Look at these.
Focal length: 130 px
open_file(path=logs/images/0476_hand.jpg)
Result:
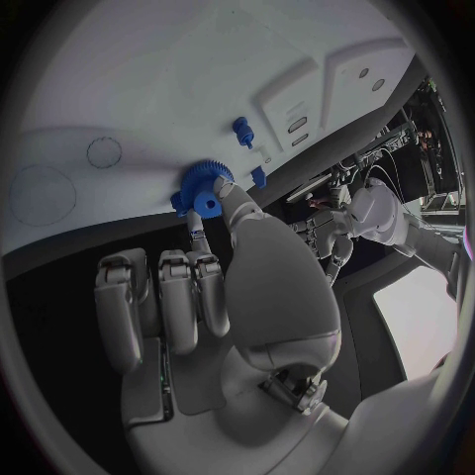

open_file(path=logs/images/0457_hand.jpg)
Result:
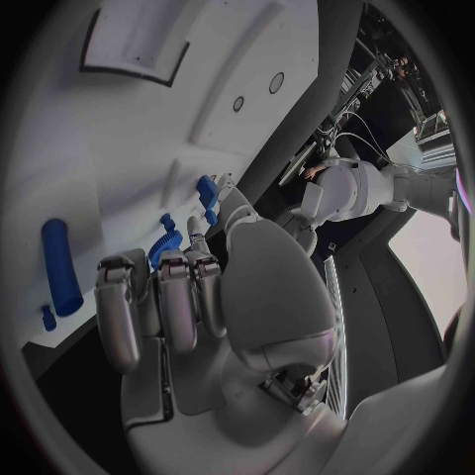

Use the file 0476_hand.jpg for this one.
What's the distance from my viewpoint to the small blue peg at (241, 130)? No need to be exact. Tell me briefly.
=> The depth is 0.10 m.
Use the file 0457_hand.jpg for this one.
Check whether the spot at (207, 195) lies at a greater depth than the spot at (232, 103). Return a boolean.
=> true
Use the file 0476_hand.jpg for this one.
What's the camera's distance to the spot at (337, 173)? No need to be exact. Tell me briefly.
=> I'd say 1.08 m.
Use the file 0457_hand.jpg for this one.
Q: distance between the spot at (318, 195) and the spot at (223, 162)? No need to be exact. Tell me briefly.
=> Just about 0.15 m.
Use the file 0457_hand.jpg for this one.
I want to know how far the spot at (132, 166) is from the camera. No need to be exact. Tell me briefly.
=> I'd estimate 0.07 m.
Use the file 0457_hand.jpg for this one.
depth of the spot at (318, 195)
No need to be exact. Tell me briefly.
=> It's roughly 0.18 m from the lens.
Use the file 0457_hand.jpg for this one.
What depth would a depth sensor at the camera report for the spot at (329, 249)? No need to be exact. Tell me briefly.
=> I'd say 2.59 m.
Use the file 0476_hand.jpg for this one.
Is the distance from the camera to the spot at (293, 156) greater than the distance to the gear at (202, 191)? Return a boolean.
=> true
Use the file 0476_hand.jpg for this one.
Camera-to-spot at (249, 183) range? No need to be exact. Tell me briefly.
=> 0.25 m, roughly.
